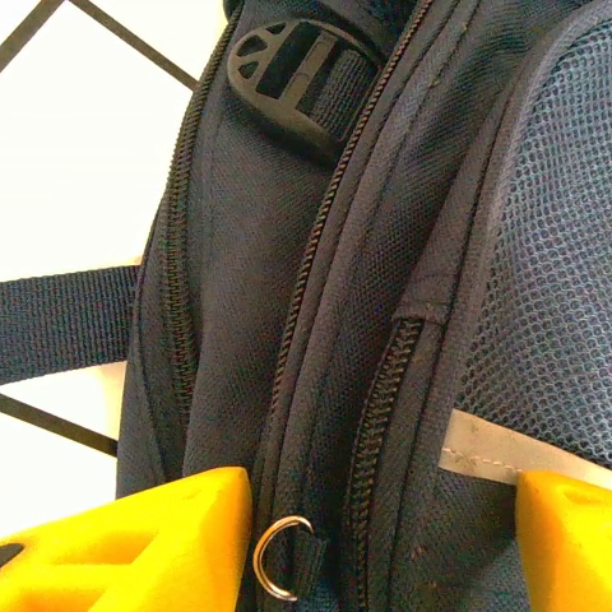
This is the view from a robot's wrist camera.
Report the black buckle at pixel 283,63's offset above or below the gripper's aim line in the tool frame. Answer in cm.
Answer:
up by 7.2
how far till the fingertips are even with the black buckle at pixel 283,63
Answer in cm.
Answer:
6.7
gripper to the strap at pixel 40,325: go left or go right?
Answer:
left
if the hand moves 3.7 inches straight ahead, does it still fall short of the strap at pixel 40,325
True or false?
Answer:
False.
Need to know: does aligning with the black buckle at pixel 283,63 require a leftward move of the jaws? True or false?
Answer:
True.
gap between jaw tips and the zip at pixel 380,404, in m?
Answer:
0.019
